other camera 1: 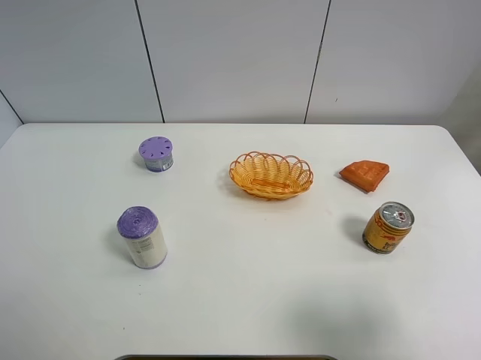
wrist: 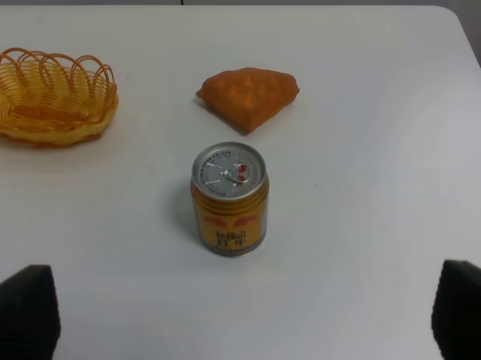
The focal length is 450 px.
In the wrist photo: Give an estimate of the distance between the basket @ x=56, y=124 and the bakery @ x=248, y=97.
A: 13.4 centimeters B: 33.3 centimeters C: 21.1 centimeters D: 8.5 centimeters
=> C
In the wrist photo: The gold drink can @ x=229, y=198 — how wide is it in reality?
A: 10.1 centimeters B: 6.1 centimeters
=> B
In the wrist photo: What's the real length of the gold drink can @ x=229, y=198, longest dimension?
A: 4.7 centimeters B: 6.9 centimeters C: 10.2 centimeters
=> C
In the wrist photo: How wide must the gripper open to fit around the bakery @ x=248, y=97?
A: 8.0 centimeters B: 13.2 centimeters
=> A
